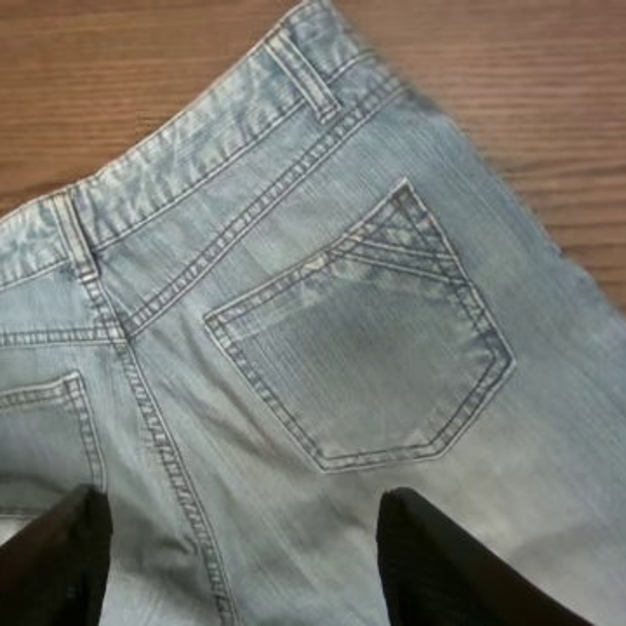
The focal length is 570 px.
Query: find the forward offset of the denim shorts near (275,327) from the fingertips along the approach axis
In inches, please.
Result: 8.3 in
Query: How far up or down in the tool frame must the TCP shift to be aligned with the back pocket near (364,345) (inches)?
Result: 2.8 in down
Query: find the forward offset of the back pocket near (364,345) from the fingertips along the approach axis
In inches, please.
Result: 7.8 in
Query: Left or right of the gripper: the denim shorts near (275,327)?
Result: right
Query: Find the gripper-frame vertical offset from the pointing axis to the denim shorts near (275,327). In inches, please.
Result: 2.7 in down
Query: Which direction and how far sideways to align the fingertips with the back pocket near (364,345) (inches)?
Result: 2.5 in to the right
